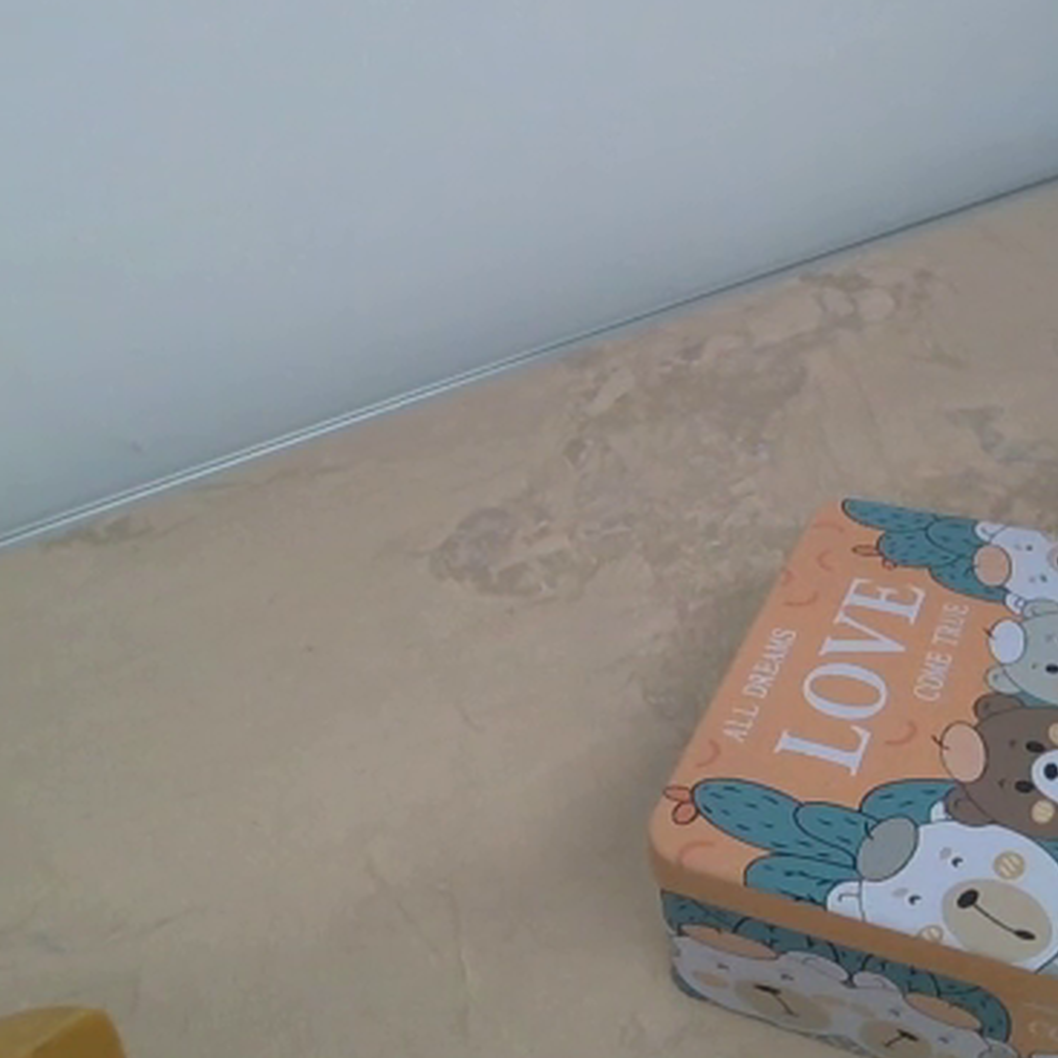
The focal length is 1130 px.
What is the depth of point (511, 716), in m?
0.444
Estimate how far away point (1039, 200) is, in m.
0.778
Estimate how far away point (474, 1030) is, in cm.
34.5
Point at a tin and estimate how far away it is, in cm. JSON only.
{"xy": [923, 771], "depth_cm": 31.6}
